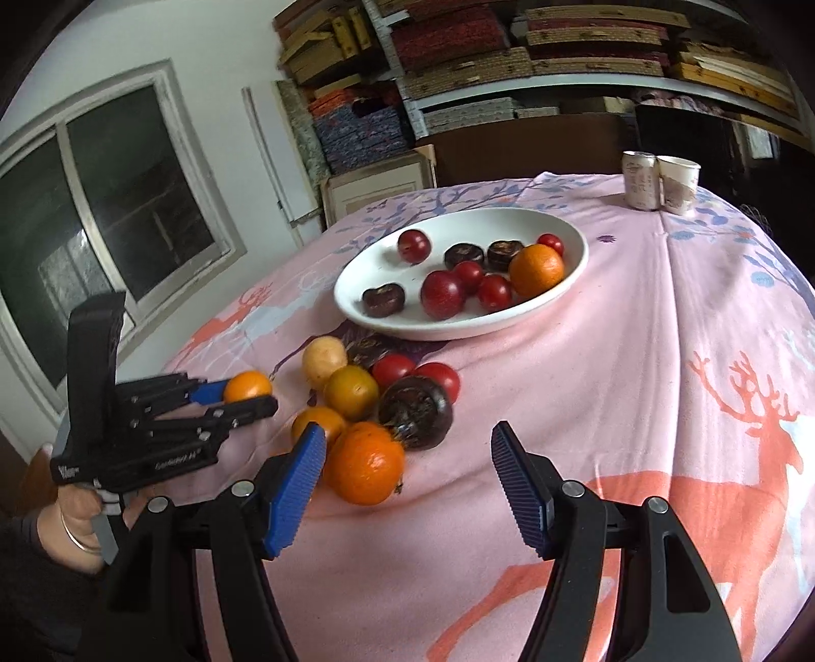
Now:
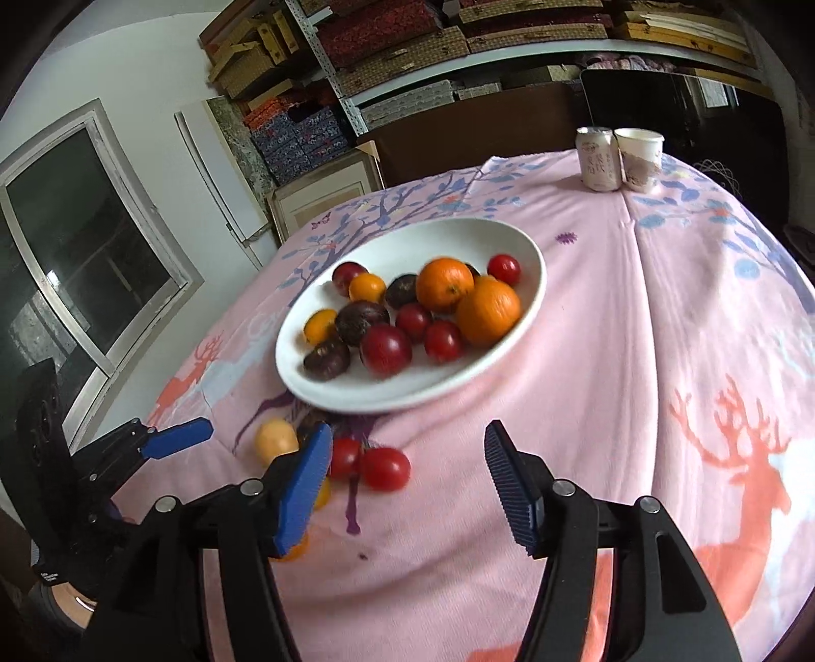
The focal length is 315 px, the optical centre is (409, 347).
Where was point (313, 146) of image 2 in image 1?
[373, 142]
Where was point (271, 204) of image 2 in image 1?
[323, 191]
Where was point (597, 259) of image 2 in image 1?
[632, 256]
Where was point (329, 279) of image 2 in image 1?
[392, 241]
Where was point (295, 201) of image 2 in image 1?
[348, 191]
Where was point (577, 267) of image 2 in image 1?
[613, 260]
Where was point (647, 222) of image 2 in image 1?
[678, 235]
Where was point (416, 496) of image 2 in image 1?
[460, 414]
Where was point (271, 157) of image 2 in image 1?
[330, 146]
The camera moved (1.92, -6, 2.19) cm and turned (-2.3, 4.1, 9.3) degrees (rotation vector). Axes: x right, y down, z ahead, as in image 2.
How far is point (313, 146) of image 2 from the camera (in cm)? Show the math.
Same point in image 1: (373, 142)
Lens distortion: too large to triangulate
Estimated depth ≈ 125.9 cm
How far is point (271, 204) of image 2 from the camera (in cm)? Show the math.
Same point in image 1: (323, 191)
Lens distortion: too large to triangulate
Estimated depth ≈ 139.0 cm
